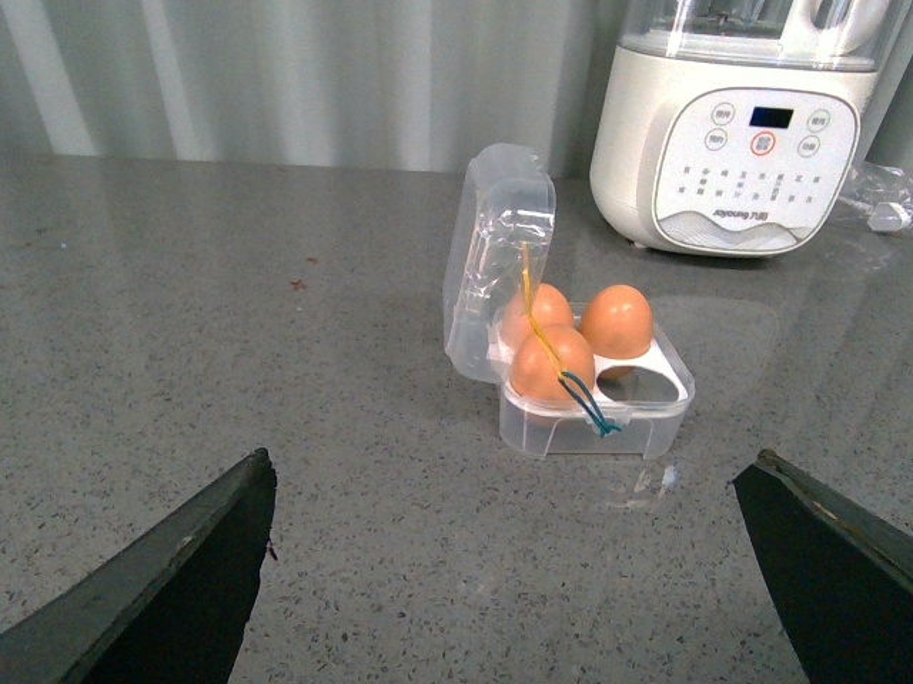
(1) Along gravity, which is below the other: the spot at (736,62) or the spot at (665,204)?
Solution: The spot at (665,204) is lower.
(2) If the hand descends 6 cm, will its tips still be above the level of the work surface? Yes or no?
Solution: yes
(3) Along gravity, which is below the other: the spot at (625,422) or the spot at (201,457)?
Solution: The spot at (201,457) is lower.
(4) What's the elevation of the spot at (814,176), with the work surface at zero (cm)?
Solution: Its height is 9.6 cm.
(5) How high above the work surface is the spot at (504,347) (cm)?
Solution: Its height is 5.3 cm.
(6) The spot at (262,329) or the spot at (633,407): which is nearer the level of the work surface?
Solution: It's the spot at (262,329).
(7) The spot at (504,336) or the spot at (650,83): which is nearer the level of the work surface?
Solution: The spot at (504,336) is lower.
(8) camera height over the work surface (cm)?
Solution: It's 19.8 cm up.
